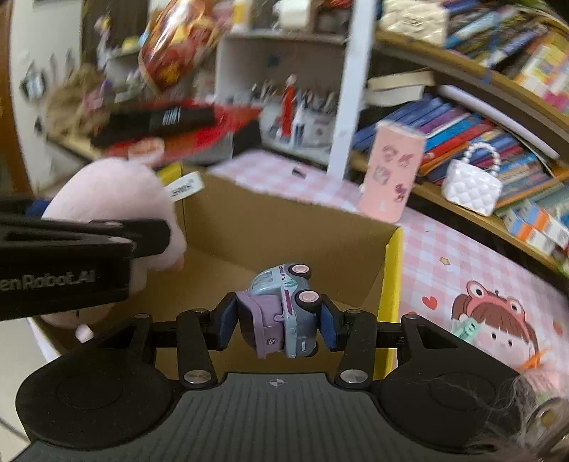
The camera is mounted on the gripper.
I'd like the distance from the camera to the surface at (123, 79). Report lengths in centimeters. 92.0 centimeters.
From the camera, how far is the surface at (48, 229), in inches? 2.4 inches.
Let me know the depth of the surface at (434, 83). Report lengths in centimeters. 40.6 centimeters.
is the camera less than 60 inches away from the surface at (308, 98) Yep.
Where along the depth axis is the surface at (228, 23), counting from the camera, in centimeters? 54.4 centimeters.
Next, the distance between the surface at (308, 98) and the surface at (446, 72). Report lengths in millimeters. 393 millimeters.
